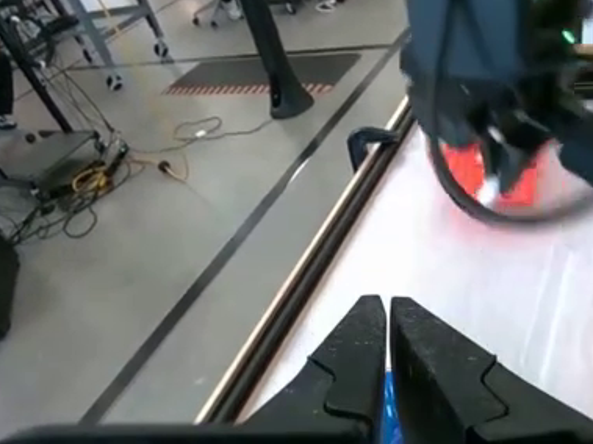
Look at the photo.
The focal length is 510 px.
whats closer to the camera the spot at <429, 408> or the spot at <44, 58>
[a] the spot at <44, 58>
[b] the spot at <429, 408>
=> b
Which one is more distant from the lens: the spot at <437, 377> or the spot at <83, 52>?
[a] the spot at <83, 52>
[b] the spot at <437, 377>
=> a
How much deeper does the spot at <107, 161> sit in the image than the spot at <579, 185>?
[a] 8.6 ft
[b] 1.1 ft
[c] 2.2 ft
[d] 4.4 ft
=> a
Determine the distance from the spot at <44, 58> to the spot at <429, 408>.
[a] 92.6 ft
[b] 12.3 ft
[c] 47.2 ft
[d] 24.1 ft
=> b
